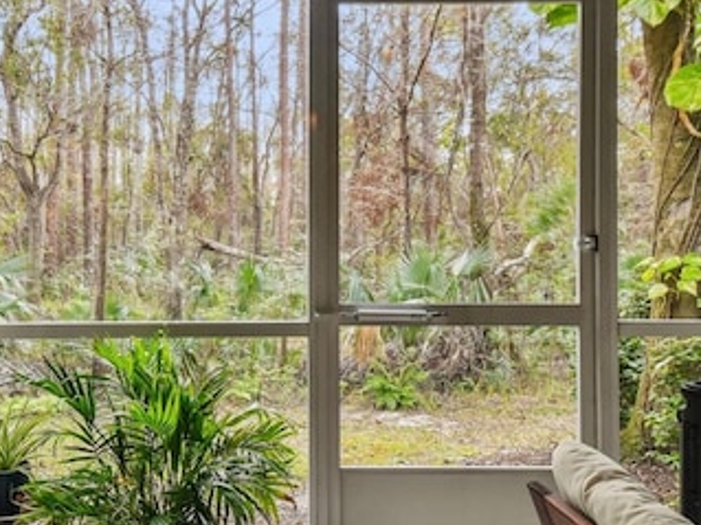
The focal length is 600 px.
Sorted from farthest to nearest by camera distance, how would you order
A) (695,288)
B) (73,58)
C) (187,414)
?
(695,288)
(73,58)
(187,414)

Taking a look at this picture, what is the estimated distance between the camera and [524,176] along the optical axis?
2563 millimetres

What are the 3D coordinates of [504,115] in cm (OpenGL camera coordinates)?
(60, 60, -254)

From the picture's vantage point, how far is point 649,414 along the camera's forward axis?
9.49 feet

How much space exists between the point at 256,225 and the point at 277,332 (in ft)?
1.58

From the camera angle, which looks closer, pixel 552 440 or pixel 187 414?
pixel 187 414

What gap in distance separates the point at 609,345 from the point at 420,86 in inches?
50.2

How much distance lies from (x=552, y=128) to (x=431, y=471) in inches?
57.8

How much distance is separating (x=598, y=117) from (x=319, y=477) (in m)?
1.81

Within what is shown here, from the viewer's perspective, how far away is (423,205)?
252cm

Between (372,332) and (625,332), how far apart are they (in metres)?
1.00

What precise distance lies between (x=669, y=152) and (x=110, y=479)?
2.84 meters

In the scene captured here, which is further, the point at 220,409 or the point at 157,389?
the point at 220,409

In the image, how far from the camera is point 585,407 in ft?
8.48

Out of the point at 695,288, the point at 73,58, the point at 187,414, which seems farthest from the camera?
the point at 695,288

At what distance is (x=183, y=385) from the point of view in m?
2.16

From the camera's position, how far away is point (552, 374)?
2.61 meters

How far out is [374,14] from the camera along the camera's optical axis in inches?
96.0

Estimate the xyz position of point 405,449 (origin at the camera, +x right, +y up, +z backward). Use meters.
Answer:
(0.20, -0.75, -2.54)

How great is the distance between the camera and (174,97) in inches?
98.5

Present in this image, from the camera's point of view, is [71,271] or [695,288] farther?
[695,288]

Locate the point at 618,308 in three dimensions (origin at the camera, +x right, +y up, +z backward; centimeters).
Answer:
(108, -18, -267)

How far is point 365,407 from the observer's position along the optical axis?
2.52 meters
